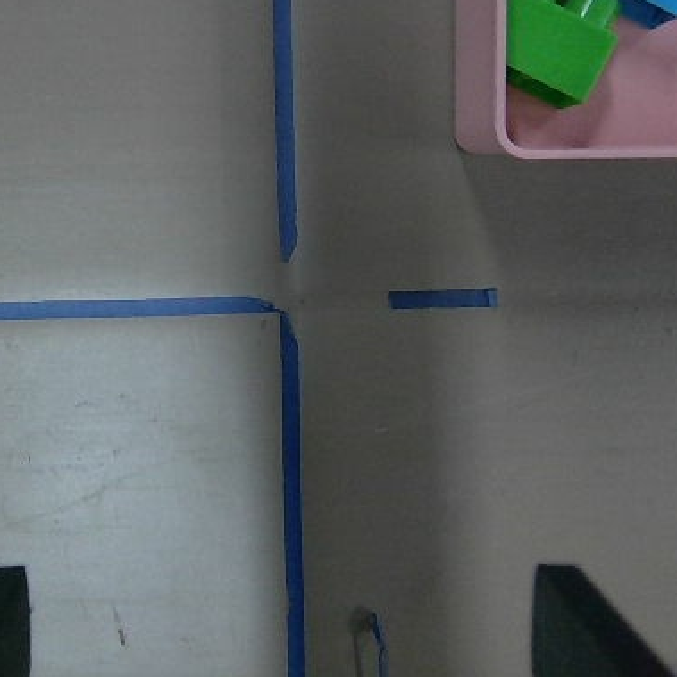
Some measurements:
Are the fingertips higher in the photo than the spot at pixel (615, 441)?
no

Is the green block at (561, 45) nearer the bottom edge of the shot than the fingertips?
no

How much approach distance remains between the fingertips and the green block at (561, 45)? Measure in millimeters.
277

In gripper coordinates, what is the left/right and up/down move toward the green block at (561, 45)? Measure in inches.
right: 6.2, up: 5.8

